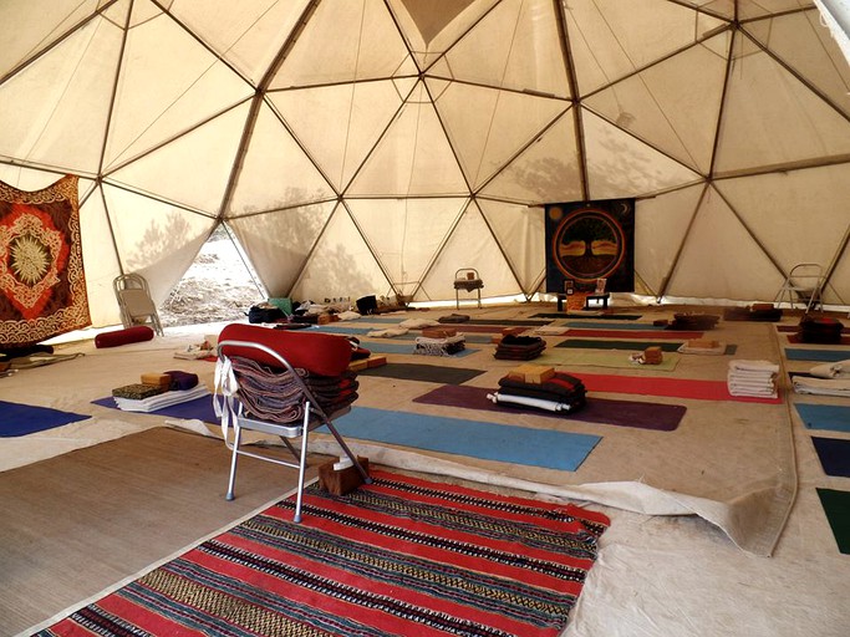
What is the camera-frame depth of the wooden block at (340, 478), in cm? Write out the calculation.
Edge pixels: (317, 471), (369, 471)
Physical size across the view ≈ 31.6 cm
Apparent size = 369 − 317 = 52 px
Focal length ≈ 570 px
Depth = focal length × physical size / apparent size = 570 × 31.6 / 52 = 346.4 cm
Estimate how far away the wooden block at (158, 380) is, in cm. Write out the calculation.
Edge pixels: (141, 375), (171, 383)
Physical size across the view ≈ 31.7 cm
Apparent size = √((171 − 141)² + (383 − 375)²) = 31 px
Depth = focal length × physical size / apparent size = 570 × 31.7 / 31 = 582.9 cm
